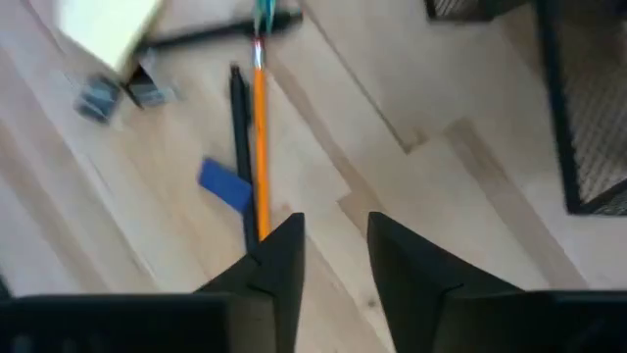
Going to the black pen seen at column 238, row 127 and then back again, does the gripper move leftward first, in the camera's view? yes
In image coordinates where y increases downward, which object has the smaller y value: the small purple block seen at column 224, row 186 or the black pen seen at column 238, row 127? the black pen
